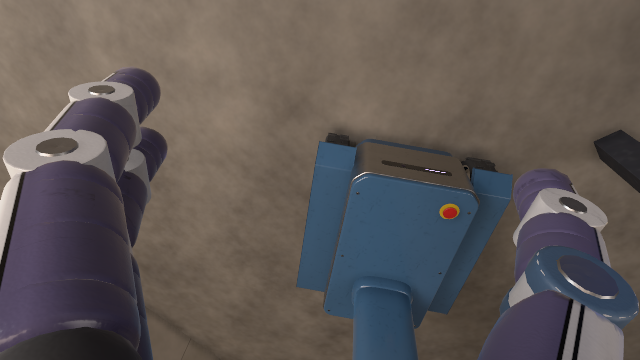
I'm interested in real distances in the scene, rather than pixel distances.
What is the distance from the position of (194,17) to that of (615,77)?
1.119m

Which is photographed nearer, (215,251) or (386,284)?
(386,284)

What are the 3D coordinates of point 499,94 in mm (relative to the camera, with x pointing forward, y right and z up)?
(942, 495, 236)

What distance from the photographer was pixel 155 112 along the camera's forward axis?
108.8cm

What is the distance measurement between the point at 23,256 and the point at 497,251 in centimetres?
140.9

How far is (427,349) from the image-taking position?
5.341 ft

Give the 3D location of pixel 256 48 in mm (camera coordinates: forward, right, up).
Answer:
(945, -176, 364)

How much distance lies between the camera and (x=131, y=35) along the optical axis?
0.963m

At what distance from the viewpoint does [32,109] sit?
1.132 meters

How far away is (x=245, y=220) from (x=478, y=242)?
80.6cm

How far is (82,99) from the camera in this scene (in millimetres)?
92

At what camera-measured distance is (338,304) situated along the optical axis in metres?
1.085

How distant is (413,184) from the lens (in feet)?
2.698

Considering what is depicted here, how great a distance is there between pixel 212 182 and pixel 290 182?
284 millimetres

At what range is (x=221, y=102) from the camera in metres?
1.045

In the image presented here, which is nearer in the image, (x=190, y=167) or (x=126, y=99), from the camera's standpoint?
(x=126, y=99)

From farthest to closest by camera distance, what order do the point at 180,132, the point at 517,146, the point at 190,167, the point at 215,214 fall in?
1. the point at 215,214
2. the point at 190,167
3. the point at 180,132
4. the point at 517,146

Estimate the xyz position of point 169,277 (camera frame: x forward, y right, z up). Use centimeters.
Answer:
(154.0, -67.9, -44.0)

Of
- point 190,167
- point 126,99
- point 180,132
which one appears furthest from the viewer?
point 190,167

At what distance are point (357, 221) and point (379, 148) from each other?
21.2cm

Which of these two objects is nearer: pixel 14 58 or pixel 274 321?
pixel 14 58

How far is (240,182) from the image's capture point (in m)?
1.204

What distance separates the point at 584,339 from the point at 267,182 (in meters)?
1.154
